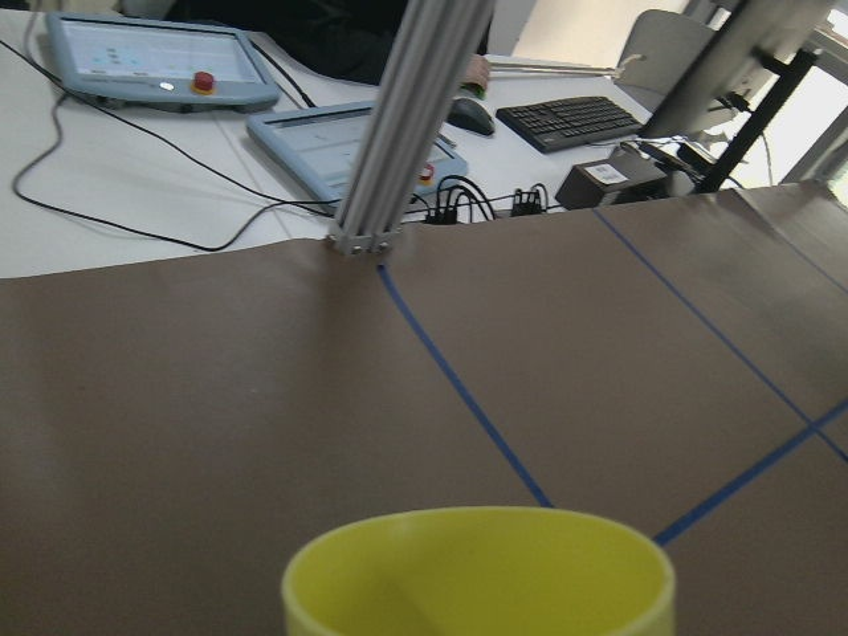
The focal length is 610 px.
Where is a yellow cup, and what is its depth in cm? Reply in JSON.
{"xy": [493, 570], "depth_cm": 15.3}
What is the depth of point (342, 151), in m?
0.927
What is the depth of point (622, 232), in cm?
90.6
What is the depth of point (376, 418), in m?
0.491
